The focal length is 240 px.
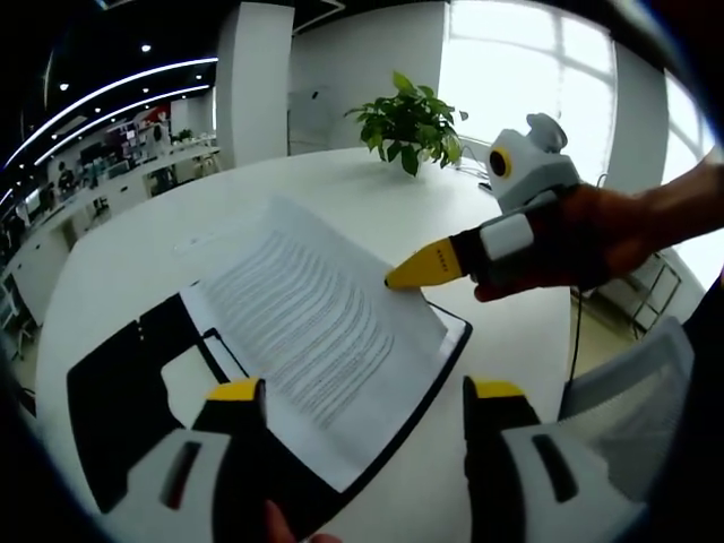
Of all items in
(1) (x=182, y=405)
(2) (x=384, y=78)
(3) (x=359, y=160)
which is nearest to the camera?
(1) (x=182, y=405)

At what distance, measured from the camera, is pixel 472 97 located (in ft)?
5.47

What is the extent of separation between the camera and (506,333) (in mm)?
251

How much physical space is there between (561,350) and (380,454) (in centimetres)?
26.5

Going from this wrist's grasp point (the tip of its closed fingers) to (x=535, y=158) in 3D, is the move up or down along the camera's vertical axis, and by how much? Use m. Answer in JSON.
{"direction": "up", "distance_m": 0.140}

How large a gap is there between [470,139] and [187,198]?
228.7 centimetres

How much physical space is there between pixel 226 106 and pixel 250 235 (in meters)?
2.65

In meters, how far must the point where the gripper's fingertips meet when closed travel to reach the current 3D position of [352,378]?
0.08

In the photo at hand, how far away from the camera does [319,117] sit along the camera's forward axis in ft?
8.80

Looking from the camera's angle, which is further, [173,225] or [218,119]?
[218,119]

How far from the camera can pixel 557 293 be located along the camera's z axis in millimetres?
319

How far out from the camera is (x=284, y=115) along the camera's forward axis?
237.1 centimetres

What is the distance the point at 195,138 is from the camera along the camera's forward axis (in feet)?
11.77

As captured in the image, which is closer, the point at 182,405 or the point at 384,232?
the point at 182,405

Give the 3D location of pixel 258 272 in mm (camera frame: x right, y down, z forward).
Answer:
(-141, 1, 294)

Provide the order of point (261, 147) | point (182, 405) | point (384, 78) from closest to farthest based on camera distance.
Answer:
point (182, 405), point (384, 78), point (261, 147)

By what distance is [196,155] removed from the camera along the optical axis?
5.288 feet

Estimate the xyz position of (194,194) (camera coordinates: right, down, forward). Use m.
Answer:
(-0.554, -0.251, 0.599)

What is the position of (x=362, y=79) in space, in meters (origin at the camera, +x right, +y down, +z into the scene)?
(-0.026, -2.230, 2.116)

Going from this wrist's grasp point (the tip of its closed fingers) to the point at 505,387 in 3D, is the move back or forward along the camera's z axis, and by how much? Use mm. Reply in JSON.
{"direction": "back", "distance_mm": 33}

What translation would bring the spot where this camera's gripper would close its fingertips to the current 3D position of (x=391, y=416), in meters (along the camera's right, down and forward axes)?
(0.018, 0.058, 0.049)

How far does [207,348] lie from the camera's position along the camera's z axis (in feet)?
0.65

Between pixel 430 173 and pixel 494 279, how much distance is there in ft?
2.84

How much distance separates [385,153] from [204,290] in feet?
2.19

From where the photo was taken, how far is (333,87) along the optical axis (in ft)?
7.70

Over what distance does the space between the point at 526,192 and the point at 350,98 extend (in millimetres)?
2987
